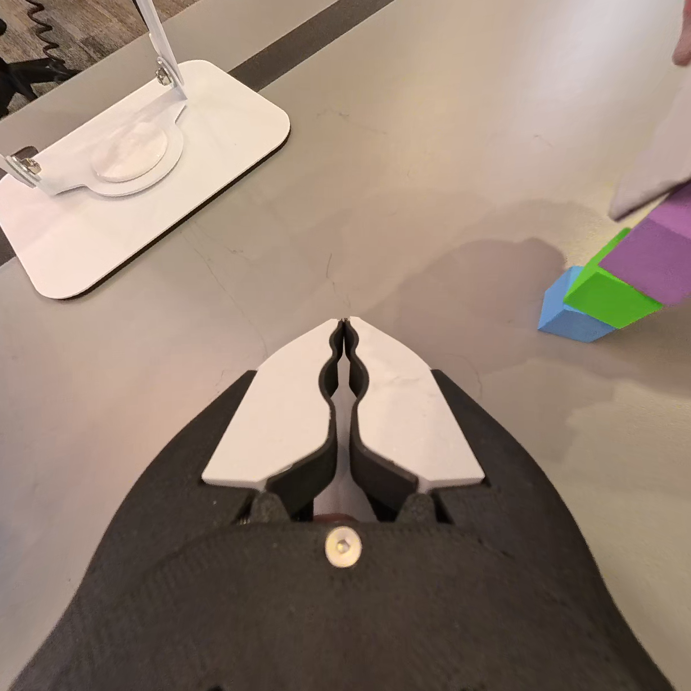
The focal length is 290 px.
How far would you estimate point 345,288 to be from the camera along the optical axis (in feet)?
0.592

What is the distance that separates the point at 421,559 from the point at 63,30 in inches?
130.45

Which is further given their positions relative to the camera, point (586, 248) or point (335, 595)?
point (586, 248)

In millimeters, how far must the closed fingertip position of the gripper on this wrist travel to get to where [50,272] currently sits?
224

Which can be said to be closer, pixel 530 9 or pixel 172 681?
pixel 172 681

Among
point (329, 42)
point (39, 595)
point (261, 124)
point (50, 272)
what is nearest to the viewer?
point (39, 595)

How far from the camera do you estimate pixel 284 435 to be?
0.073 metres

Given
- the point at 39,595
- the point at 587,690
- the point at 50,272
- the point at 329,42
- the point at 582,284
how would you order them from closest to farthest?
the point at 587,690
the point at 582,284
the point at 39,595
the point at 50,272
the point at 329,42

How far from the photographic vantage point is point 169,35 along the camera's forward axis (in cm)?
30.4

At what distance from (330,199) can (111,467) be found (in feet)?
0.696

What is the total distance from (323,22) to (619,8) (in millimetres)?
252

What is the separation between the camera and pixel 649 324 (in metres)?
0.152

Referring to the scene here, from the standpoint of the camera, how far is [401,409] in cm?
8.0

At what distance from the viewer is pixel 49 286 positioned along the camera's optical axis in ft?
0.664

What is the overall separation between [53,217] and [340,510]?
11.81 inches

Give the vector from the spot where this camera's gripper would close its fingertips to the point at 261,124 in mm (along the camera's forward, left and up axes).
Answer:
(92, 68, 169)

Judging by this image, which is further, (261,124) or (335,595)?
(261,124)

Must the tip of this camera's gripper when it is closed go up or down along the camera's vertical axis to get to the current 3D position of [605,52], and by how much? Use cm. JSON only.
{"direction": "up", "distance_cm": 21.4}

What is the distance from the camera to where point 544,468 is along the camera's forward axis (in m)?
0.136

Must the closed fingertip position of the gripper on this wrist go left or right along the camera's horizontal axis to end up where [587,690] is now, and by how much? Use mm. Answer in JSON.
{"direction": "right", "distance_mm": 30}

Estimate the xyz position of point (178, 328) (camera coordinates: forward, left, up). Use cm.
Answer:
(18.4, 10.6, 1.1)

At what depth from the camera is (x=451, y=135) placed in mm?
213

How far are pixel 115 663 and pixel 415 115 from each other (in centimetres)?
29.9

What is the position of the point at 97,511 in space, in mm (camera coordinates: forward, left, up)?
(153, 130, -87)

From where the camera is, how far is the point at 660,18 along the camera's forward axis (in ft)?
0.746

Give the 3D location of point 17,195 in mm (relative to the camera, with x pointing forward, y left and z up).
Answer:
(239, 271, 123)

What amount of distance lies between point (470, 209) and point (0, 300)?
1.099ft
